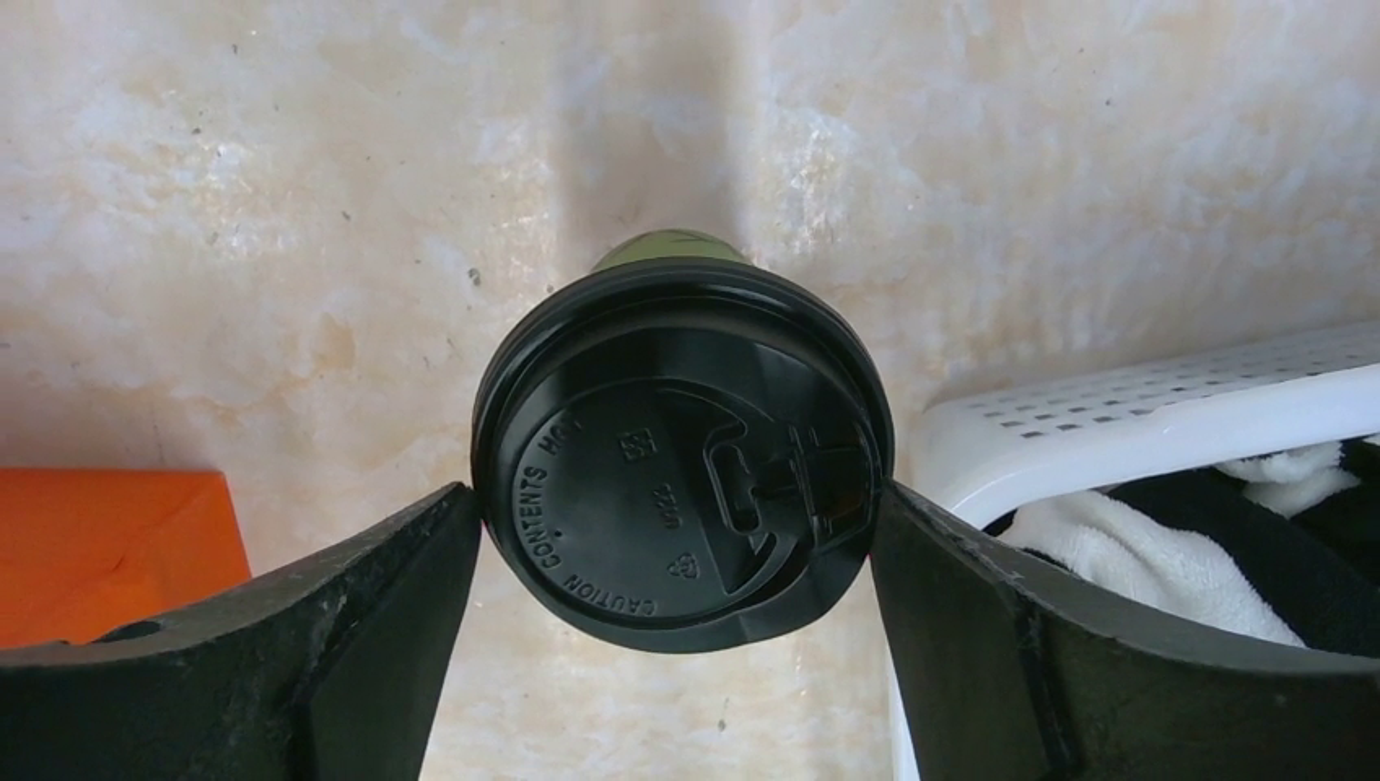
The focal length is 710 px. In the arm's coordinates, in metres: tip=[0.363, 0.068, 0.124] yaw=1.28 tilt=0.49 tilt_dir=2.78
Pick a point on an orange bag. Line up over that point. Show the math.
Orange bag: at (122, 545)
Where the gripper would land: (671, 492)
Offset right in the image ≈ -0.176 m
Offset up in the image ≈ -0.056 m
Image right, in the arm's axes = (cos(yaw), sin(yaw)) = (cos(1.28), sin(1.28)) = (0.287, 0.958)
Image up, in the arm's axes = (-sin(yaw), cos(yaw)) = (-0.958, 0.287)
Move = offset right * image right + offset up * image up = -0.176 * (0.287, 0.958) + (-0.056) * (-0.958, 0.287) = (0.003, -0.185) m
Target = tip + move = (0.363, 0.068) + (0.003, -0.185) = (0.366, -0.117) m
Length of the move = sqrt(0.003^2 + (-0.185)^2) = 0.185 m
Lined up before the move (within 0.02 m)? 0.185 >= 0.02, so no
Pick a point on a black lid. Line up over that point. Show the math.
Black lid: at (682, 418)
Where the gripper would land: (671, 492)
Offset right in the image ≈ 0.003 m
Offset up in the image ≈ 0.023 m
Image right, in the arm's axes = (cos(yaw), sin(yaw)) = (cos(1.28), sin(1.28)) = (0.287, 0.958)
Image up, in the arm's axes = (-sin(yaw), cos(yaw)) = (-0.958, 0.287)
Move = offset right * image right + offset up * image up = 0.003 * (0.287, 0.958) + 0.023 * (-0.958, 0.287) = (-0.021, 0.009) m
Target = tip + move = (0.363, 0.068) + (-0.021, 0.009) = (0.342, 0.077) m
Length of the move = sqrt((-0.021)^2 + 0.009^2) = 0.023 m
Lined up before the move (within 0.02 m)? 0.023 >= 0.02, so no
